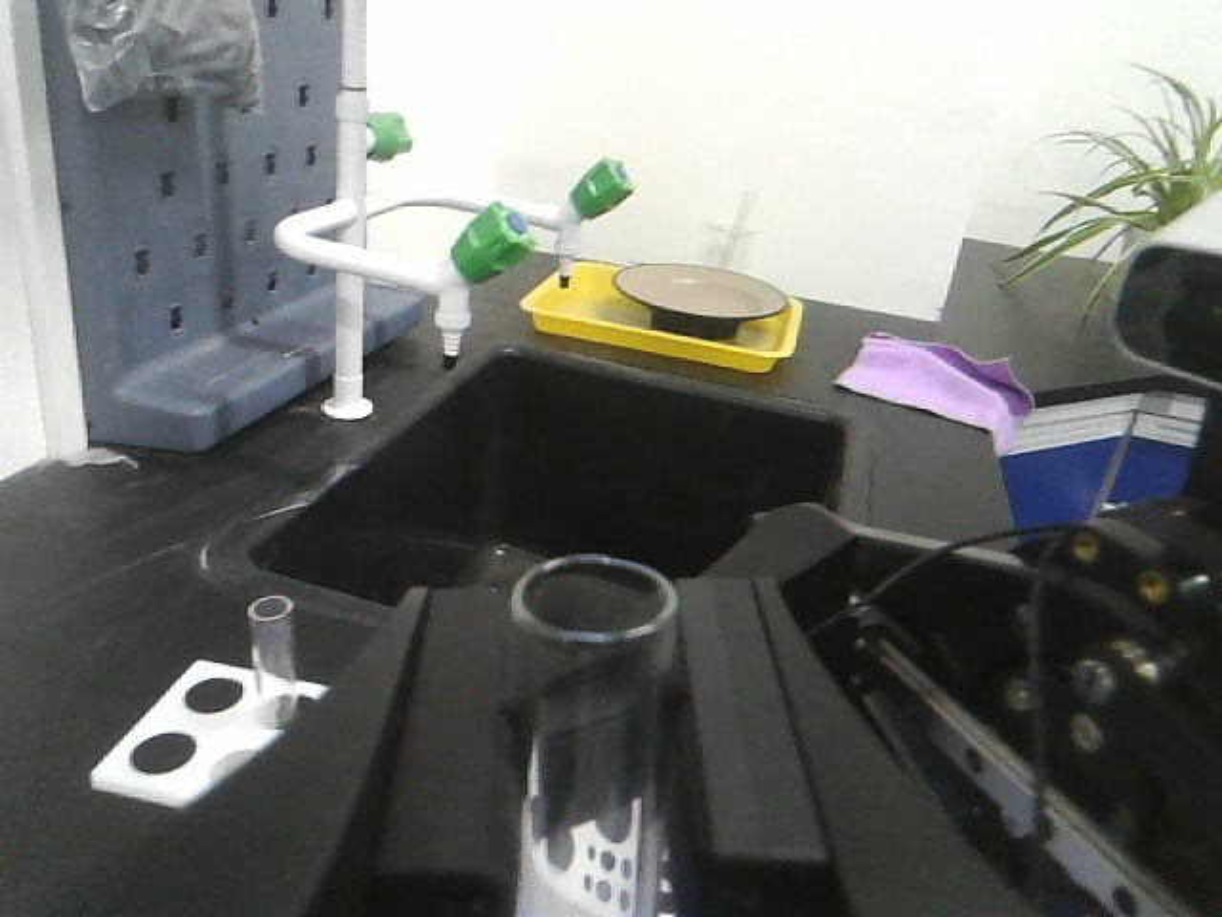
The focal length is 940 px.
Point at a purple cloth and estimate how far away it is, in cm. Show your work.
Location: (913, 373)
Edge pixels: (861, 346), (1024, 416)
Size in pixels = sqrt((1024 - 861)**2 + (416 - 346)**2) = 177 px
Real size ~ 20.4 cm
Distance from the camera = focal length * real size / size in pixels = 940 * 20.4 / 177 = 108.3 cm
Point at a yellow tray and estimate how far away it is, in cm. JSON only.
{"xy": [592, 310], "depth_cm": 119.8}
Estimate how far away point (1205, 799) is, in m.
0.164
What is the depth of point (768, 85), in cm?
129.1
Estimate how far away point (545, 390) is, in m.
1.071
